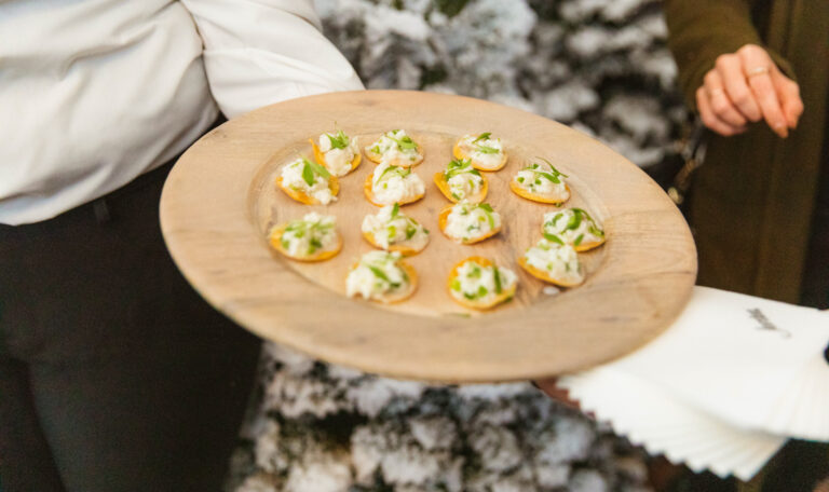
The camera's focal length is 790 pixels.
**Question:** Less than 30 cm from the camera: is that where the cream cheese topping at pixel (395, 228) is?
**Answer:** No

**Question:** How far away does the surface at (249, 298) sit from the point where this was shot? A rough figure will do.
**Answer:** Approximately 42 cm

**Question:** dist the cream cheese topping at pixel (395, 228) to the surface at (582, 151)? A rough figure will do.
**Answer:** Approximately 17 cm

**Question:** What's the camera depth reading for the surface at (146, 222)? A rough figure will do.
**Answer:** Approximately 56 cm

**Question:** How far is the surface at (644, 223) from where the picture was taken? A rough figure will do.
**Answer:** Approximately 52 cm

**Question:** What distance separates the surface at (644, 223) from the surface at (146, 222)? A rough figure will do.
**Answer:** Approximately 34 cm

**Question:** Tell me how far into the scene the surface at (582, 151) sits, measured from the camera. A rough figure will do.
**Answer:** Approximately 59 cm

